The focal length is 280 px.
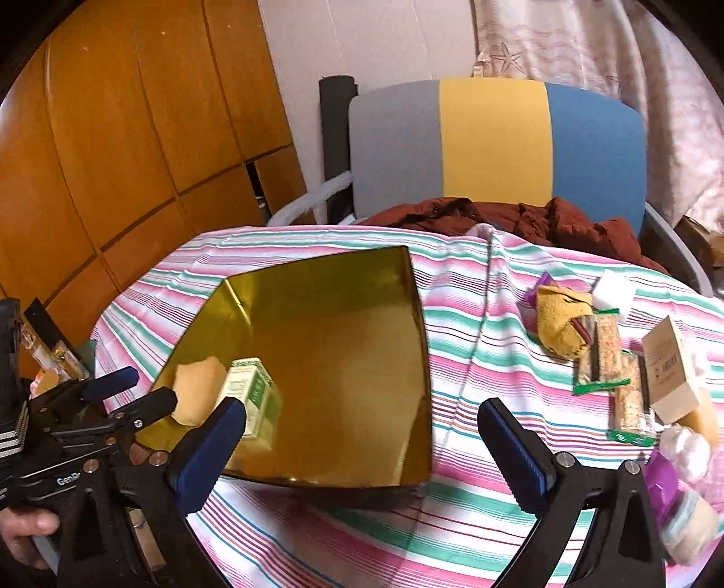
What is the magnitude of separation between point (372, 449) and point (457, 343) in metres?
0.135

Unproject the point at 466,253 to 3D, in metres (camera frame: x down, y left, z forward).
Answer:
(-0.094, -0.158, 0.388)

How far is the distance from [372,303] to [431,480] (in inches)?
8.71

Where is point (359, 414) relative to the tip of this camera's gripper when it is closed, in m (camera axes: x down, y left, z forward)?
(0.049, 0.002, 0.103)

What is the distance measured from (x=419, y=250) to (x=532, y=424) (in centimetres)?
31.4

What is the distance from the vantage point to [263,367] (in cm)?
25.9

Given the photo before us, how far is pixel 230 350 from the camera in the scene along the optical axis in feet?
1.095

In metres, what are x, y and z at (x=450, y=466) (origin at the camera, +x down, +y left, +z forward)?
(0.112, -0.067, 0.179)

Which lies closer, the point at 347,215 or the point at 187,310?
the point at 187,310

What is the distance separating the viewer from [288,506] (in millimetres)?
175

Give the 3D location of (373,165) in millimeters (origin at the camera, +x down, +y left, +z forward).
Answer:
(-577, -48, 955)

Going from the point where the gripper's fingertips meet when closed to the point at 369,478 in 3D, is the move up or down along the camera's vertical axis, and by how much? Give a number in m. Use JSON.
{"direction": "down", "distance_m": 0.087}

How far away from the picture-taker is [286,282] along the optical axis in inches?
15.17

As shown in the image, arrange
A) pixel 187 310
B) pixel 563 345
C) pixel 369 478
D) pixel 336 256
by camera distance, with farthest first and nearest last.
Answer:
pixel 187 310
pixel 336 256
pixel 563 345
pixel 369 478

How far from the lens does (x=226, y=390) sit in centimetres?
23.1

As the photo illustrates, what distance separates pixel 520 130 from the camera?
62.0cm

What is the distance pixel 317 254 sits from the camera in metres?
0.480

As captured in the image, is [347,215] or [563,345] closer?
[563,345]

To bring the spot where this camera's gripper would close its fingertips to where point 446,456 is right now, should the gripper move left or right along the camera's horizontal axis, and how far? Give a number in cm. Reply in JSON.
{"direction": "right", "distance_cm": 6.4}

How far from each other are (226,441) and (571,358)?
280 millimetres

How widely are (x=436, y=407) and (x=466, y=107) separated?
931 millimetres

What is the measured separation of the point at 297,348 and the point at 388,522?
210 mm

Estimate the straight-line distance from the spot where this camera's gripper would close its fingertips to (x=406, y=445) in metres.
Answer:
0.104

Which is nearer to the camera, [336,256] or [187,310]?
[336,256]

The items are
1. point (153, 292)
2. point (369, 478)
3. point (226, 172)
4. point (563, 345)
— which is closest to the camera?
point (369, 478)

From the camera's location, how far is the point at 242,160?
1.063 meters

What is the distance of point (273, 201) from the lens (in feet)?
4.213
